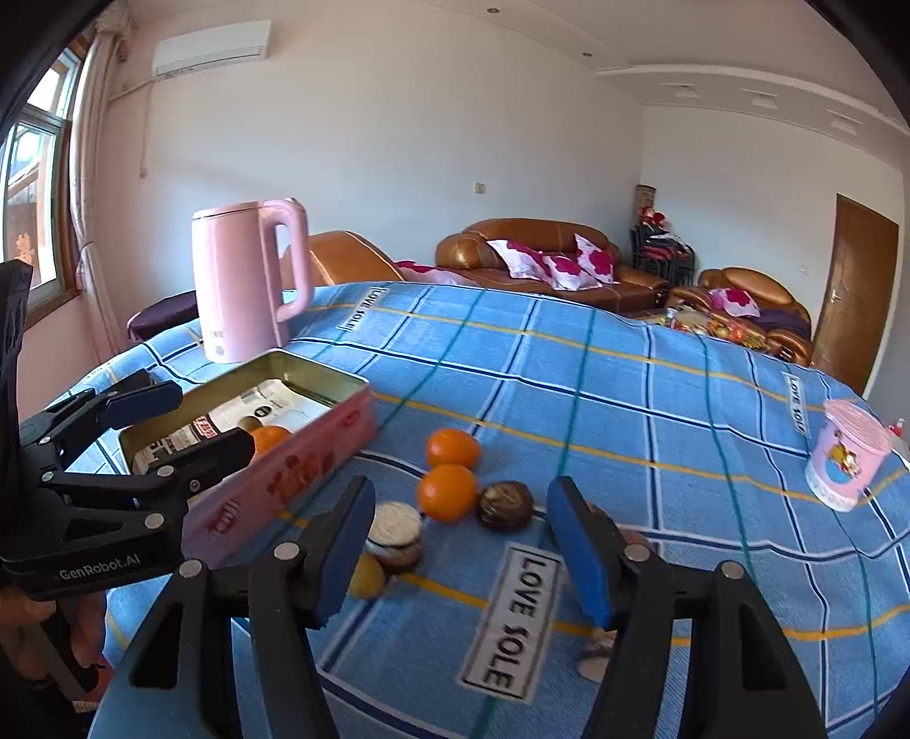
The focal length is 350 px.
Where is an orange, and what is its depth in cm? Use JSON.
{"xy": [447, 491], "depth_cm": 20.3}
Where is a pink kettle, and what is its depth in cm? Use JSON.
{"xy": [235, 247], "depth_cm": 34.7}
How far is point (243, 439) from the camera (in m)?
0.124
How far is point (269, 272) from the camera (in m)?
0.395
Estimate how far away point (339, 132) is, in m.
1.759
